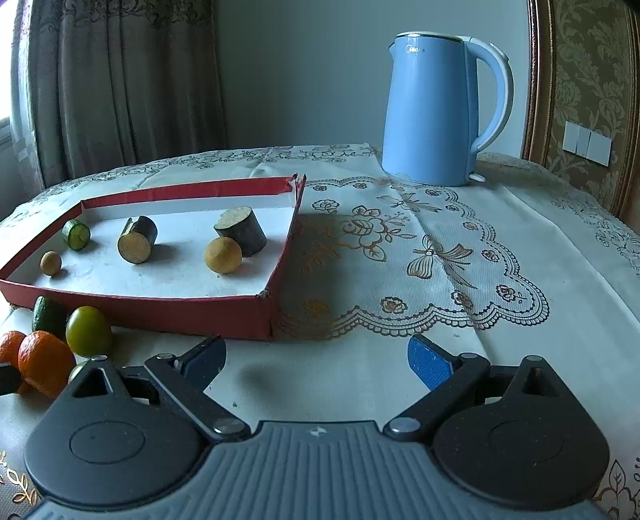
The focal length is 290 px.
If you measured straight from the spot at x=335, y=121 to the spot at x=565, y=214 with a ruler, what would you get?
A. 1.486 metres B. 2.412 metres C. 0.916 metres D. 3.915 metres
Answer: C
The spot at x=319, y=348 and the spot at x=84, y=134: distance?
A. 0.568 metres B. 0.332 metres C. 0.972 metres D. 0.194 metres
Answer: C
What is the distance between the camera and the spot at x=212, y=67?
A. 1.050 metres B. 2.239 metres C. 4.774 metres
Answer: A
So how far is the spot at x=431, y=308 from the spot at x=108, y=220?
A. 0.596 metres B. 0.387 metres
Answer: B
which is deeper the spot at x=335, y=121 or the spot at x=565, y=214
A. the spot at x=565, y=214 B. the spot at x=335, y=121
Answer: B
